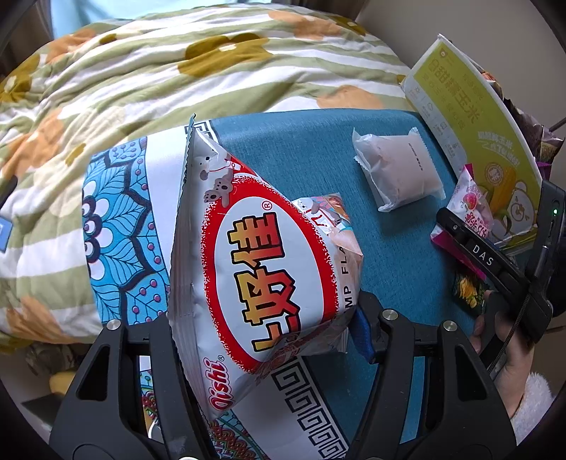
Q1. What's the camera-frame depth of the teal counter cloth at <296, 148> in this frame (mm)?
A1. 174 millimetres

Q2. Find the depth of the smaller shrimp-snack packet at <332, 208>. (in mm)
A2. 96 millimetres

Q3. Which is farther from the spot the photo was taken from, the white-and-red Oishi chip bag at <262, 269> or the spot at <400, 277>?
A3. the spot at <400, 277>

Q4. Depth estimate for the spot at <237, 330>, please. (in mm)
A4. 55 millimetres

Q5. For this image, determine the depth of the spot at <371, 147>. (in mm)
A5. 162 millimetres

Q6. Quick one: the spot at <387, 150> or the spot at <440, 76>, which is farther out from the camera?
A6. the spot at <440, 76>

